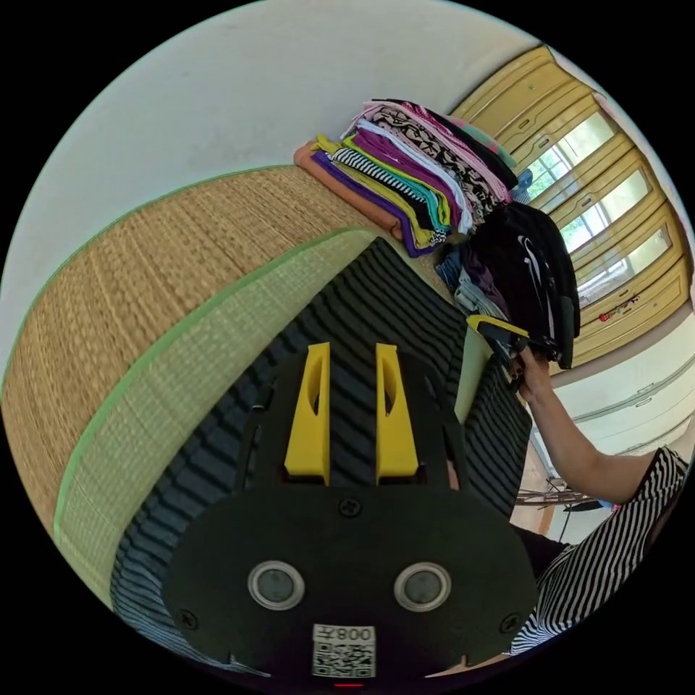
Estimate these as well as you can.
Operator: Say how much deeper the spot at (357, 234) sits than the spot at (308, 276).
Robot: 9.0 cm.
Operator: Say how much deeper the spot at (488, 292) sits than the spot at (415, 191).
Robot: 5.9 cm.
Operator: Say how much deeper the spot at (427, 230) sits than the spot at (208, 373).
Robot: 19.7 cm.
Operator: Depth estimate for the spot at (341, 233), please.
Robot: 34.1 cm.
Operator: What's the straight distance from the spot at (341, 233) over to the spot at (357, 234)?
Robot: 3.8 cm.
Operator: How far would I have to move to get from the spot at (488, 292) to the spot at (415, 191) in a straight line?
Robot: 27.0 cm.
Operator: How far apart, point to point, are the spot at (208, 373) and the spot at (308, 276)?
Robot: 18.3 cm.
